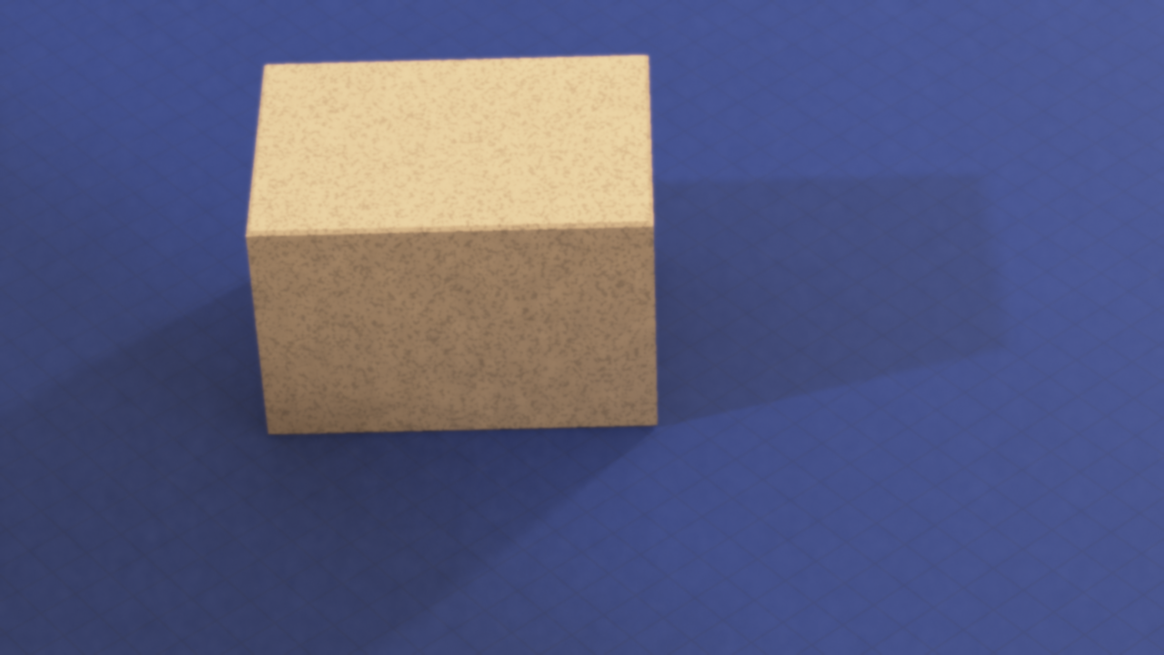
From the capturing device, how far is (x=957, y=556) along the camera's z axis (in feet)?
2.42

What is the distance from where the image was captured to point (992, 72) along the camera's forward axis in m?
0.87

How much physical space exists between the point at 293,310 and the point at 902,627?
0.469 ft

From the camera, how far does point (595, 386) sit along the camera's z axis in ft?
2.51

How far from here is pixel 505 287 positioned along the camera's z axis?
747 mm

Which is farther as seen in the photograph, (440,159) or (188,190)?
(188,190)

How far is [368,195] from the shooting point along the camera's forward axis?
746 millimetres

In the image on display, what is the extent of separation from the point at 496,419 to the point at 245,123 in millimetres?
129

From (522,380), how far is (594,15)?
155mm

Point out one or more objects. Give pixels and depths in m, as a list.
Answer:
- box (455,245): 0.739 m

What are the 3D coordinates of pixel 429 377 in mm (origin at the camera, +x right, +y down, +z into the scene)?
(-32, 11, 763)

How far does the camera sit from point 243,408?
78.1 centimetres

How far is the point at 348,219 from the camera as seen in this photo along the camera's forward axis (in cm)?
74.0

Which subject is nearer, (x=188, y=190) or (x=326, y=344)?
(x=326, y=344)

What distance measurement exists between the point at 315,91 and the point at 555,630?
0.436ft

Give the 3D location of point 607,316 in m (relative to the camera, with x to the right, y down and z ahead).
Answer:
(0.005, -0.002, 0.752)

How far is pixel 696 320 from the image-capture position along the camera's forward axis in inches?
31.47
